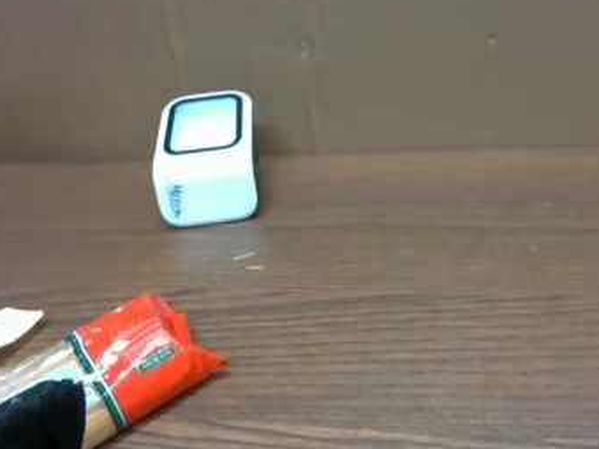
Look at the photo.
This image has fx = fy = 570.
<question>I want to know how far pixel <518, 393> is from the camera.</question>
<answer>From the lens, pixel <518, 393> is about 31.2 cm away.</answer>
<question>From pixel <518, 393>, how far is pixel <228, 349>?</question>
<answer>The segment joining pixel <518, 393> and pixel <228, 349> has a length of 18.4 cm.</answer>
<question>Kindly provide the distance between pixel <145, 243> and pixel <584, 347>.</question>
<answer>A straight line from pixel <145, 243> to pixel <584, 347> would be 37.1 cm long.</answer>
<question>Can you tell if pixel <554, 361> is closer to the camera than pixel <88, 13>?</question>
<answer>yes</answer>
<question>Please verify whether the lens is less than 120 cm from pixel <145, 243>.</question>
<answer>yes</answer>
